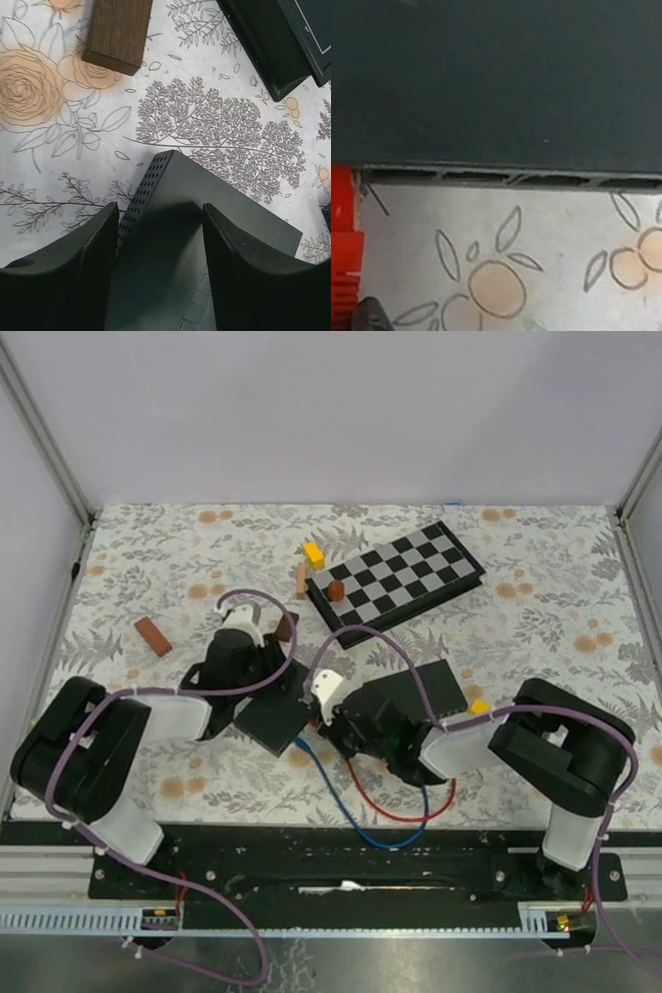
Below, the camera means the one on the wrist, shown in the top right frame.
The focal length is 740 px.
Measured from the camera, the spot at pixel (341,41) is five inches away.
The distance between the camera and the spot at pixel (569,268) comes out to six inches.
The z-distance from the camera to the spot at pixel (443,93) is five inches.
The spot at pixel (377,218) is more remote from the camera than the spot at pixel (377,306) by one inch.
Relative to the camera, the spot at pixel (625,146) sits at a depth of six inches.
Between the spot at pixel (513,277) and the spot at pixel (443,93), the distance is two inches.
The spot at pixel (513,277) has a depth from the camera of six inches.
